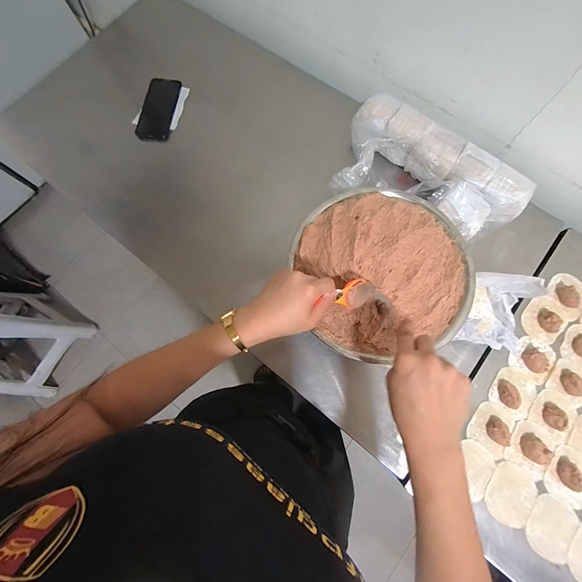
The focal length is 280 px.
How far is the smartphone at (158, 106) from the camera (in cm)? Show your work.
Edge pixels: (165, 78), (150, 141)
True size across the view ≈ 15.2 cm
Size in pixels = √((165 − 150)² + (141 − 78)²) = 65 px
Depth = focal length × true size ÷ size in pixels = 280 × 15.2 ÷ 65 = 65.5 cm
